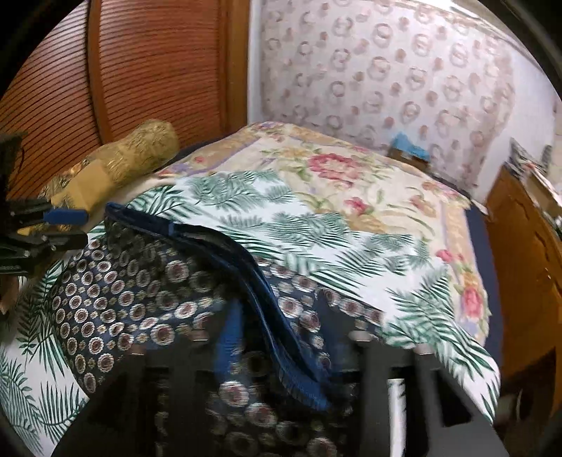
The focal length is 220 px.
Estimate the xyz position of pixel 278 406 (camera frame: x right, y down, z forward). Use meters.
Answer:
(-0.001, 0.093, 0.096)

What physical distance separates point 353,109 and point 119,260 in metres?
1.860

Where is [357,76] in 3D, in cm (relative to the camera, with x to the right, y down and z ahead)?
(61.5, -128.7, 127.4)

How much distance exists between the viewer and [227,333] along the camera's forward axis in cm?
7.7

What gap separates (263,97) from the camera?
1773 mm

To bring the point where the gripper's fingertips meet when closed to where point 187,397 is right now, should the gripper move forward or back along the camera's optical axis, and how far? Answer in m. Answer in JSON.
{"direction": "back", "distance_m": 0.087}

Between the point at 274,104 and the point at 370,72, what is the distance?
0.945 metres

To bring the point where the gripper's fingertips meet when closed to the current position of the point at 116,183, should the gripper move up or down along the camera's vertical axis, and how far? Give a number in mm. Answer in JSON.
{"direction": "up", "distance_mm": 114}

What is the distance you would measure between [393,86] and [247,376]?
6.172 feet

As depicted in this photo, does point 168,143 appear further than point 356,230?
No

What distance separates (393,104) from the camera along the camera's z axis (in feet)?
4.206

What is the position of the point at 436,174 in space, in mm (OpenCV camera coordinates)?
(1258, -524, 1362)

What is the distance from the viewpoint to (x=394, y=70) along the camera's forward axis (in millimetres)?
1094

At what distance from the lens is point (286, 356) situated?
0.318ft

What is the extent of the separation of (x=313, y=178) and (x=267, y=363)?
776mm

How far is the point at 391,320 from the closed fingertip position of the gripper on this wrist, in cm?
9.2

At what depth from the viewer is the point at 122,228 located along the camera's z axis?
0.168 metres

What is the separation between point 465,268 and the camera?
1.683 ft

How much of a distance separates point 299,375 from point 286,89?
2.090 m

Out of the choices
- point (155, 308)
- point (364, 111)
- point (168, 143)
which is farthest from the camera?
point (364, 111)

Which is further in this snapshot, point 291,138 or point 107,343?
point 291,138

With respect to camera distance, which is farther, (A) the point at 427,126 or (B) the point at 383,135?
(B) the point at 383,135

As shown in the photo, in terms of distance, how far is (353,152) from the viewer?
105.5 cm

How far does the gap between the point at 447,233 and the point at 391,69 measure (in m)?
1.370

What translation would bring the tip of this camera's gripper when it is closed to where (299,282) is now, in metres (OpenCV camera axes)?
(0.014, -0.005, 0.031)

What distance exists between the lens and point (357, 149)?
3.573 feet

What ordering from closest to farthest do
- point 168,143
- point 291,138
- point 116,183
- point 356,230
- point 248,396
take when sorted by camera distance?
point 248,396
point 116,183
point 168,143
point 356,230
point 291,138
